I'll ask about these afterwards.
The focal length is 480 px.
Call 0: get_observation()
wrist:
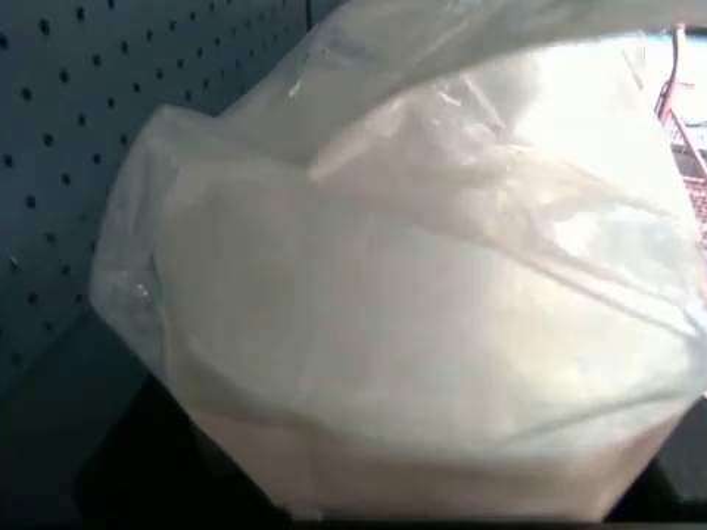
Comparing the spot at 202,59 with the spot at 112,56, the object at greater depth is the spot at 202,59.
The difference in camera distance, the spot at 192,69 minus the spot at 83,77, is 9.0 centimetres.
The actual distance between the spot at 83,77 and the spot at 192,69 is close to 10.4 centimetres.
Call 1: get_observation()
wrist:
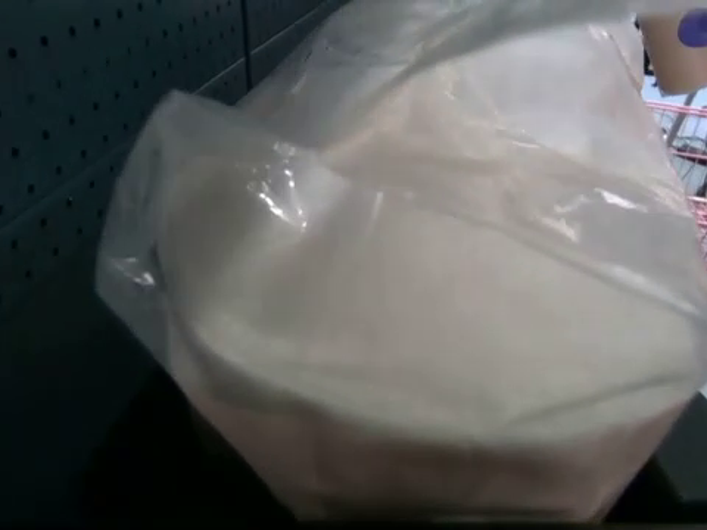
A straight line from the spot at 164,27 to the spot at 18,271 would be 23.5 centimetres long.
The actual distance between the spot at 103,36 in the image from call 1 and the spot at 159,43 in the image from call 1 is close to 6.9 centimetres.
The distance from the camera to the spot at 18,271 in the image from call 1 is 30.8 centimetres.
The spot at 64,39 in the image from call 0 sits 26.5 centimetres from the camera.
